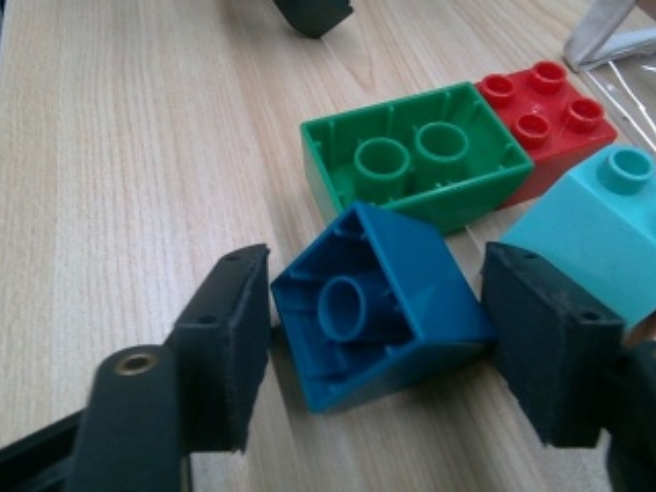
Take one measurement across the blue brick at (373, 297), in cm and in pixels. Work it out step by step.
Physical size: about 3.6 cm
Edges: (287, 334), (454, 264)
Size in pixels = sqrt((454 - 287)^2 + (334 - 264)^2) = 181 px
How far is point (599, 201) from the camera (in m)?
0.091
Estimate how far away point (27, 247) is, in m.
0.122
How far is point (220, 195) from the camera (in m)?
0.130
